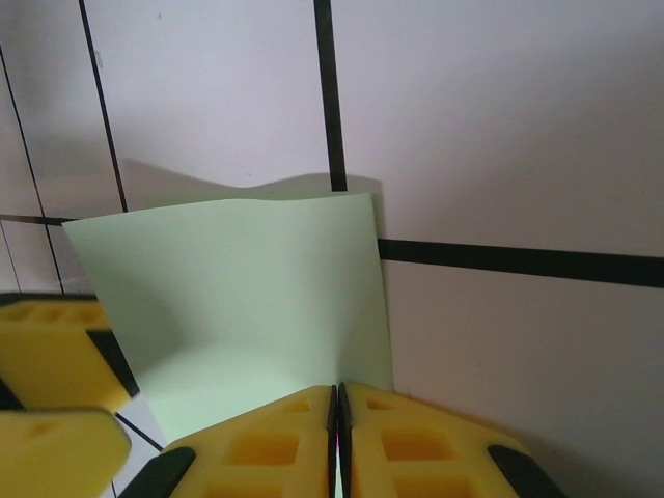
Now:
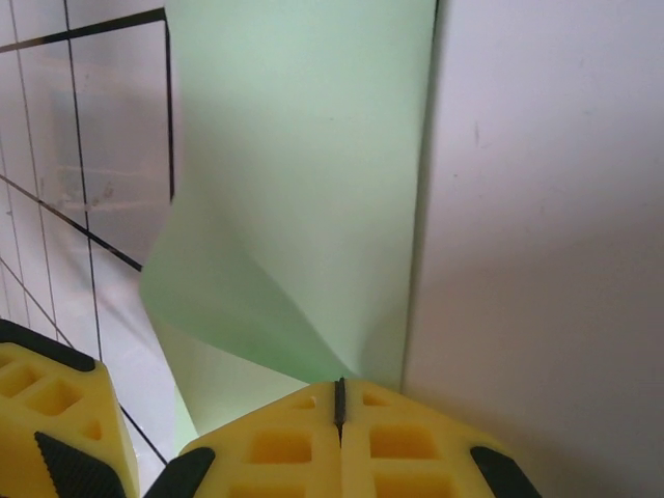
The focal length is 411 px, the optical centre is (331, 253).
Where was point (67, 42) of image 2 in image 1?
[44, 226]
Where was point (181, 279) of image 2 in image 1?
hidden
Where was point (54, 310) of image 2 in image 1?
hidden
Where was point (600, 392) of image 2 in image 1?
out of view
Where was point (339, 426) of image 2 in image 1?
on the gripper
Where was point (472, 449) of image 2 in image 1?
on the gripper
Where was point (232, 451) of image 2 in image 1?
on the gripper
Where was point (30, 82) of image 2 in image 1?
[15, 249]
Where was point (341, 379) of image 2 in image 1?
on the gripper
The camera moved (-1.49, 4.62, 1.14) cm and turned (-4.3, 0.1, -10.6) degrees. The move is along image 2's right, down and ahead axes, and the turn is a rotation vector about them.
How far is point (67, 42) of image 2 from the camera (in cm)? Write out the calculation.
Match in image 1: (44, 226)
Lens distortion: small
With the camera's turn undone = (44, 226) rotated by (4.3, -0.1, 10.6) degrees = (52, 142)
Parallax in y = 142 - 42 = 100 px
Pixels from centre = 142 - 253 = -111 px
Depth = (focal length × move down - pixels from centre × move ahead) / parallax = (411 × 4.62 - (-111) × 1.14) / 100 = (1898.82 - (-126.54)) / 100 = 2025.36 / 100 = 20.3 cm
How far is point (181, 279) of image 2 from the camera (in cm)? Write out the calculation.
Match in image 1: hidden, so can't triangulate
Depth ≈ 15.9 cm
